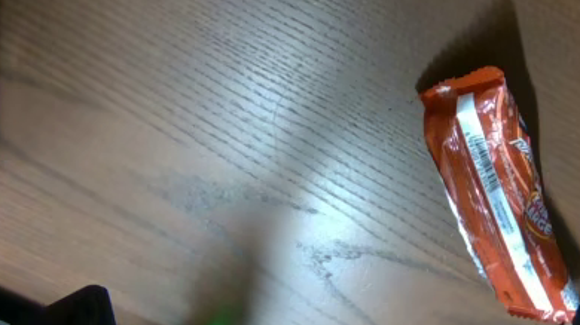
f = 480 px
Q: What does the orange packet at pixel <475, 128> measure across? Reply in plain English.
A: The breadth of the orange packet at pixel <475, 128> is about 4.7 cm.
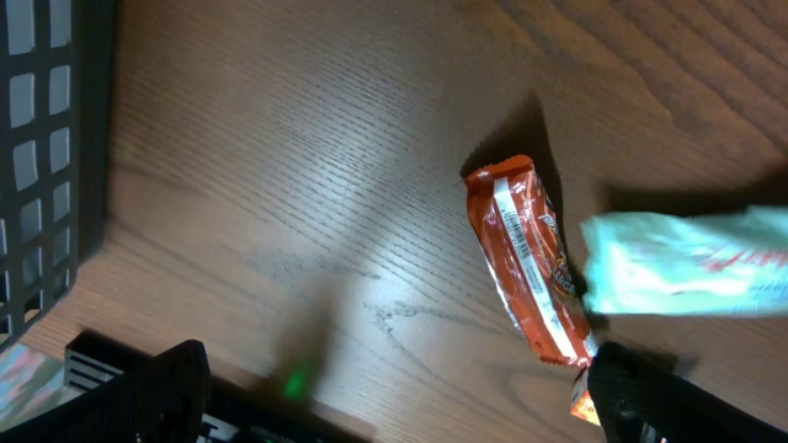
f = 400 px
Q: What does the small orange packet at pixel <510, 207> measure across? Reply in plain English.
A: The breadth of the small orange packet at pixel <510, 207> is about 4.7 cm.
